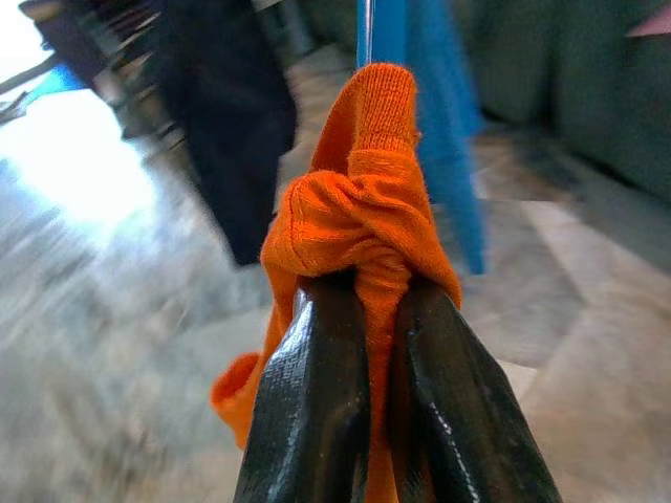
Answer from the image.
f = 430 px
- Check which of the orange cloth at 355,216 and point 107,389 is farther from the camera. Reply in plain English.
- I think point 107,389.
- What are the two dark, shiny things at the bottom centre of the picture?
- Gripper fingers
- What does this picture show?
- Dark gripper fingers are holding a bunched-up orange piece of fabric, with a blurry floor and other hanging fabric behind it.
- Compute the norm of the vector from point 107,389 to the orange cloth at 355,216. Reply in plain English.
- I get 113.8 cm.
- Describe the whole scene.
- A crumpled orange fabric item is pinched between two dark, shiny gripper fingers. Behind it, blue and dark pieces of fabric hang down, out of focus. The floor is a mottled grey and tan, with a bright glare at the left.
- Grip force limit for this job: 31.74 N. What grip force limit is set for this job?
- The grip force limit is 31.74 N.
